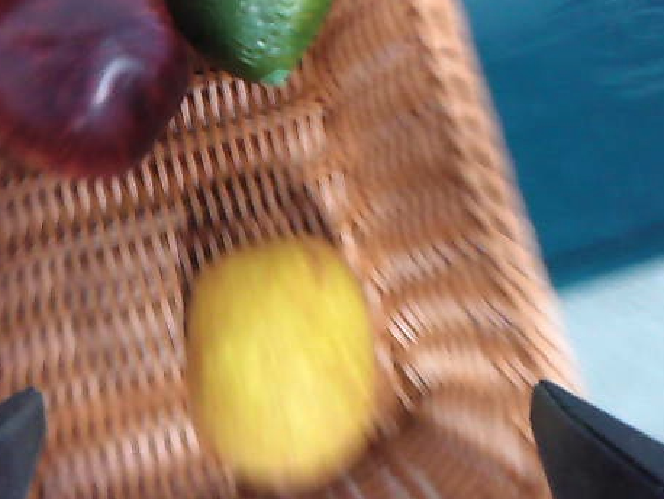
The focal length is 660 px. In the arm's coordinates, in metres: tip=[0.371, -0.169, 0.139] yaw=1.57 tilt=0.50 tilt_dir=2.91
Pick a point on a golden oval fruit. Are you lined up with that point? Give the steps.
Golden oval fruit: at (283, 363)
Spot straight below the gripper: (271, 379)
Gap right in the picture ≈ 0.003 m
Gap up in the picture ≈ 0.004 m
Picture right, in the arm's axes = (cos(yaw), sin(yaw)) = (cos(1.57), sin(1.57)) = (0.001, 1.000)
Picture up, in the arm's axes = (-sin(yaw), cos(yaw)) = (-1.000, 0.001)
Move = gap right × picture right + gap up × picture up = 0.003 × (0.001, 1.000) + 0.004 × (-1.000, 0.001) = (-0.004, 0.003) m
Target = tip + move = (0.371, -0.169) + (-0.004, 0.003) = (0.367, -0.166) m
Distance to move = √((-0.004)² + 0.003²) = 0.005 m
Lined up (within 0.02 m)? 0.005 < 0.02, so yes
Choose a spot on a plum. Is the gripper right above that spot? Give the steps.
Plum: at (77, 61)
Spot straight below the gripper: (271, 379)
Gap right in the picture ≈ -0.050 m
Gap up in the picture ≈ 0.081 m
Picture right, in the arm's axes = (cos(yaw), sin(yaw)) = (cos(1.57), sin(1.57)) = (0.001, 1.000)
Picture up, in the arm's axes = (-sin(yaw), cos(yaw)) = (-1.000, 0.001)
Move = gap right × picture right + gap up × picture up = -0.050 × (0.001, 1.000) + 0.081 × (-1.000, 0.001) = (-0.081, -0.050) m
Target = tip + move = (0.371, -0.169) + (-0.081, -0.050) = (0.290, -0.219) m
Distance to move = √((-0.081)² + (-0.050)²) = 0.095 m
Lined up (within 0.02 m)? 0.095 ≥ 0.02, so no
